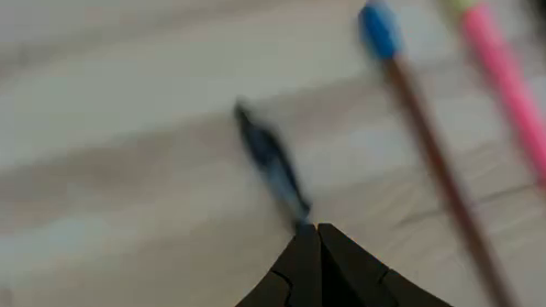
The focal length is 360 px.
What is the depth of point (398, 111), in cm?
16.5
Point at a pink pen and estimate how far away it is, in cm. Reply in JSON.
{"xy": [483, 36], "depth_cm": 16.7}
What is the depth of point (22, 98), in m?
0.153
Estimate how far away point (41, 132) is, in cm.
15.3
